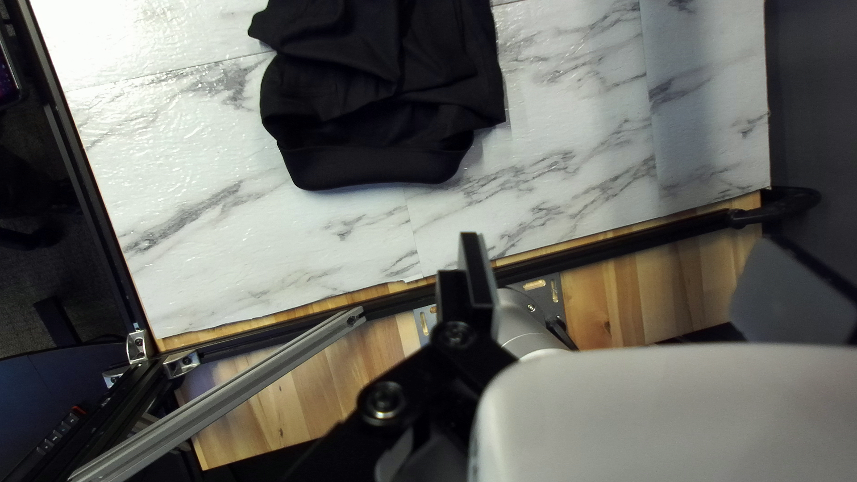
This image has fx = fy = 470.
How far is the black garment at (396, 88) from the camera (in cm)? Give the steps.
Physical size ≈ 25.1 cm
Edge pixels: (261, 96), (501, 83)
Apparent size = sqrt((501 - 261)^2 + (96 - 83)^2) = 240 px
Distance = focal length * physical size / apparent size = 470 * 25.1 / 240 = 49.2 cm
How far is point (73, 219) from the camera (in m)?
1.232
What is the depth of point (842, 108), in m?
0.523
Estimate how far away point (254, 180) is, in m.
0.504
